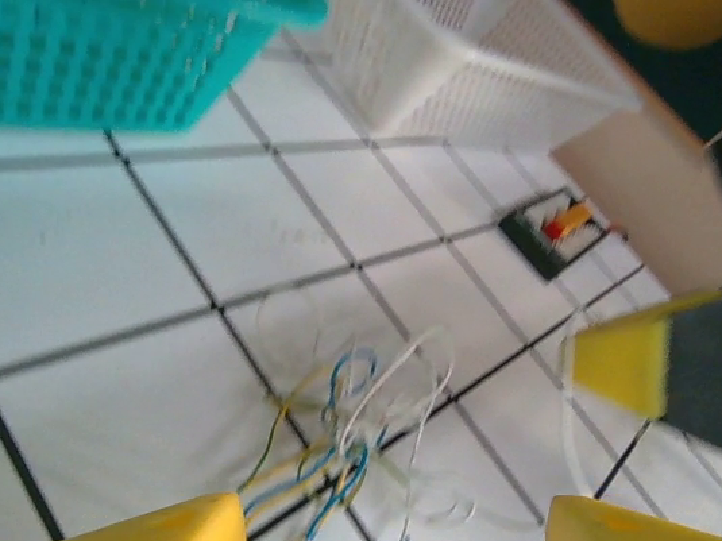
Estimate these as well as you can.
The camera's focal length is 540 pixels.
With x increasing rightward, is the step dx from the image centre to the white basket located at column 483, row 73 positive?
Answer:
yes
After flipping this image so left swaps with right, is the white basket located at column 483, row 73 on the right or left?
Answer:
left
